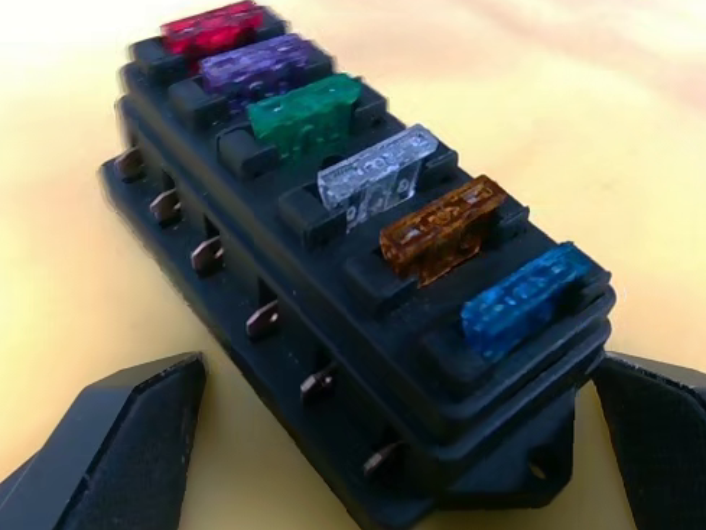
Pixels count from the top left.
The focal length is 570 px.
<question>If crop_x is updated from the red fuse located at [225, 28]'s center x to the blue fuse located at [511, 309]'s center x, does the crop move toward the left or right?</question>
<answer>right</answer>
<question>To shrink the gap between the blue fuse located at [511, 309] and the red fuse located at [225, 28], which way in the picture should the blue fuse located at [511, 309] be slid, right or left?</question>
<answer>left</answer>
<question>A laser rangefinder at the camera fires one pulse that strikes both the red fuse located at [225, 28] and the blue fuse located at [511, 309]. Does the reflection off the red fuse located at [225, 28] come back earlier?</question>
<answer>no</answer>
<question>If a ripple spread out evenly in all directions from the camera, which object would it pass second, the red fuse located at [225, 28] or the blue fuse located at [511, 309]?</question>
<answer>the red fuse</answer>
